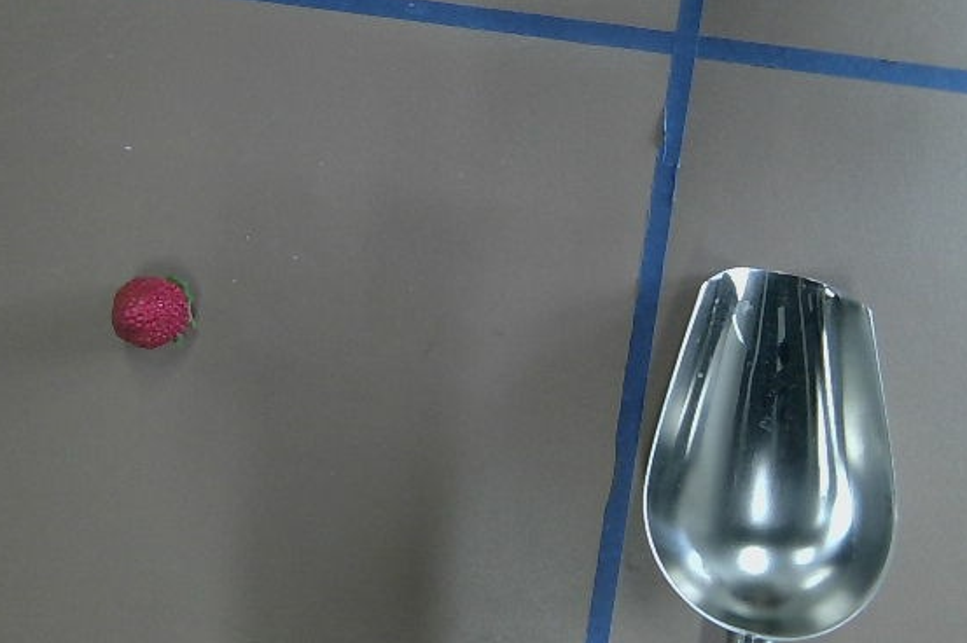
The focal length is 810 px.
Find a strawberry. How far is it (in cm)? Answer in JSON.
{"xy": [154, 310], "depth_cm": 33.9}
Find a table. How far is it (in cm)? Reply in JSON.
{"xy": [361, 514], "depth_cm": 35.8}
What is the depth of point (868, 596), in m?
0.312
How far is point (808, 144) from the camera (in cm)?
35.2
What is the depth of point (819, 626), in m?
0.311
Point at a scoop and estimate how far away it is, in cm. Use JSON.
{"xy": [775, 479], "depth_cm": 32.6}
